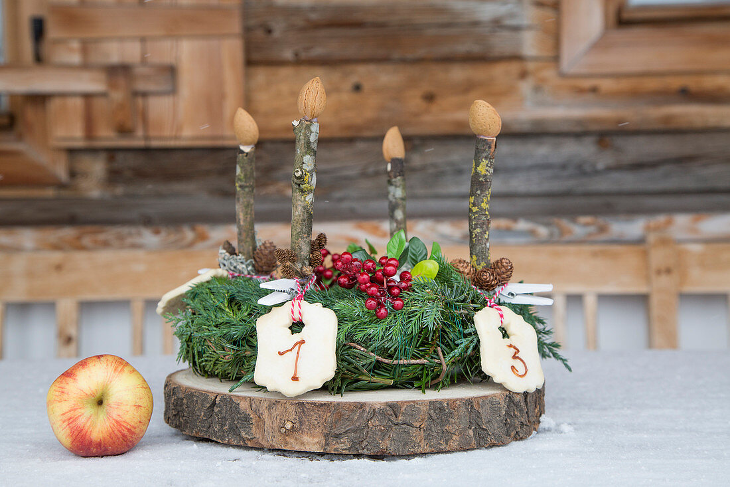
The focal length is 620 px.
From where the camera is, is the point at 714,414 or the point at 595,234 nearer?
the point at 714,414

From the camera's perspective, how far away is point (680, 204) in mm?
1700

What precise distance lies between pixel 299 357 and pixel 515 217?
1.15m

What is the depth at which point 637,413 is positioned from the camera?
2.87 feet

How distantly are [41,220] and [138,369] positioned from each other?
0.73 metres

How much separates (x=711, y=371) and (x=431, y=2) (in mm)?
1091

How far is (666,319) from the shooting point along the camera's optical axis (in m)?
1.66

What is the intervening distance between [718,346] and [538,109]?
86cm

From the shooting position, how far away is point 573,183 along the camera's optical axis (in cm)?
169

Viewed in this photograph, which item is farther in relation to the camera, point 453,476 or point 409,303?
point 409,303

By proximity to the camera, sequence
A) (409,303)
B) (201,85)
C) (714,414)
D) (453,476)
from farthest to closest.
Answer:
(201,85) > (714,414) > (409,303) > (453,476)

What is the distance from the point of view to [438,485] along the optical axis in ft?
1.86

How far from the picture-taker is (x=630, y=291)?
1.66 metres

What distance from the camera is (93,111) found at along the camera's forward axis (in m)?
1.61

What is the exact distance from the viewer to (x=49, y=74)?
157cm

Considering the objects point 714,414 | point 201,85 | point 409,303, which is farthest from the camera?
point 201,85

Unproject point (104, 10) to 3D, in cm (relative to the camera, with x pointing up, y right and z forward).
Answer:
(59, -66, 159)

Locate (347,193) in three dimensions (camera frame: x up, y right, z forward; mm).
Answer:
(137, -48, 1691)

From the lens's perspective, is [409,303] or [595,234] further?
[595,234]

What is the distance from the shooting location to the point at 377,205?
1707 mm

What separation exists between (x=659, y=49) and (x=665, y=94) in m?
0.11

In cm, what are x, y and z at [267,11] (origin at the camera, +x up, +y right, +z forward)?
(60, -25, 162)

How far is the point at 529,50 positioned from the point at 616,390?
37.4 inches
